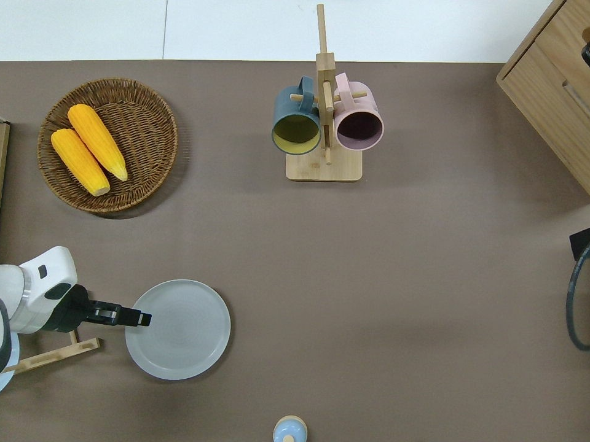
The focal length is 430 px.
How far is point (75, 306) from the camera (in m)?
0.626
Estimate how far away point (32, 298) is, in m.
0.557
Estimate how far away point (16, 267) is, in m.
0.571
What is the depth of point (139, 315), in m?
0.711
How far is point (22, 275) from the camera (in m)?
0.566
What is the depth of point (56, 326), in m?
0.615
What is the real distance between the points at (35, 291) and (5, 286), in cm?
3.3
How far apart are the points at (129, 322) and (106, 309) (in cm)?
4.7
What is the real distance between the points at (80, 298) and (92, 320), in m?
0.050
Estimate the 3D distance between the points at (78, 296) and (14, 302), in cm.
9.3
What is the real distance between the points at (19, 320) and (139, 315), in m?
0.176
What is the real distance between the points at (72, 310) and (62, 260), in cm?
8.8
